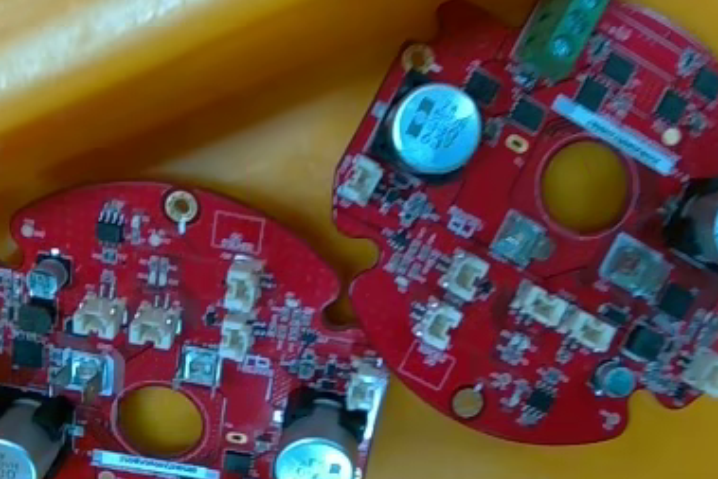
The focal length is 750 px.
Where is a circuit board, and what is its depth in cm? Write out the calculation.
Pixel: (472, 288)
Endpoints: (459, 418), (664, 19)
Size in the image = √((664 − 459)² + (418 − 19)²) = 449 px
True size ≈ 9.1 cm
Distance = focal length × true size / size in the image = 750 × 9.1 / 449 = 15.2 cm
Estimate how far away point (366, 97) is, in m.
0.151
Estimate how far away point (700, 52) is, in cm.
14.9
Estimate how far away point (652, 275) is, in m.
0.153
